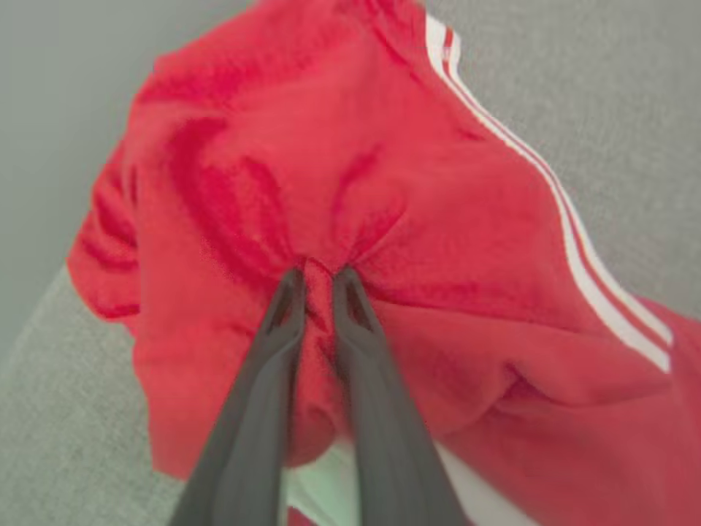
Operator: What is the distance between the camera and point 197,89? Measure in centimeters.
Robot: 14.1 cm.
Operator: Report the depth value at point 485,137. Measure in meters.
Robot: 0.144 m.
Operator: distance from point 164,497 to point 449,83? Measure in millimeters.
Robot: 211 mm.
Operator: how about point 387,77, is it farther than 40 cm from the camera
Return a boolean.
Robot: False
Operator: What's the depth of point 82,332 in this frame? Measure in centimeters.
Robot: 15.8 cm.
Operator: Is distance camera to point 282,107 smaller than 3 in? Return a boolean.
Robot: False
